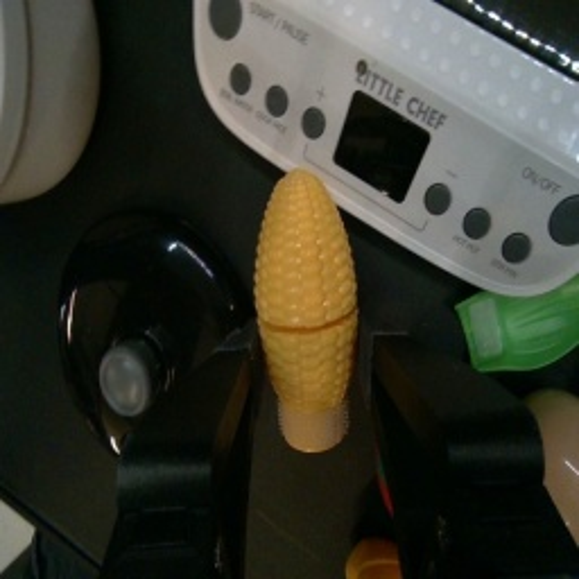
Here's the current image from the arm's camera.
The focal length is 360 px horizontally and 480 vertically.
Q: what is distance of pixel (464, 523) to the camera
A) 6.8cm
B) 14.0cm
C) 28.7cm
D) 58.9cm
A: A
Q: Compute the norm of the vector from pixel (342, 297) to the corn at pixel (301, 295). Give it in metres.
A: 0.014m.
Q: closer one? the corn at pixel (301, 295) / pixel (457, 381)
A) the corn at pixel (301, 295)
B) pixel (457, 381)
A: B
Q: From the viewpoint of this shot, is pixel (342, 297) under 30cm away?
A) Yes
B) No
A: A
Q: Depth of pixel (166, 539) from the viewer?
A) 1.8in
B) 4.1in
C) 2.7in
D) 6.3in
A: C
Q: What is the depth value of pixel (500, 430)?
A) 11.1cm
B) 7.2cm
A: B
